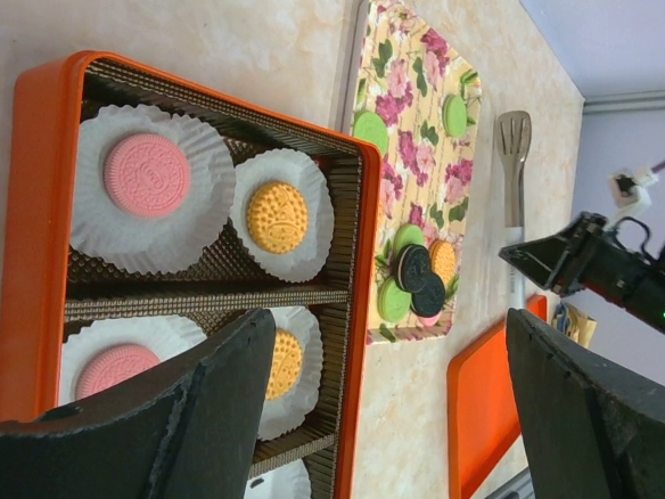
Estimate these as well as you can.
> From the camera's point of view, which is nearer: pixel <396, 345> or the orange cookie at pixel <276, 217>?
The orange cookie at pixel <276, 217>.
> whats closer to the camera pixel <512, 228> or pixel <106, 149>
Pixel <106, 149>.
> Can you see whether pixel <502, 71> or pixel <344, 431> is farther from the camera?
Pixel <502, 71>.
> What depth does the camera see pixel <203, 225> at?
29.4 cm.
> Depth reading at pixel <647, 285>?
46.4 cm.
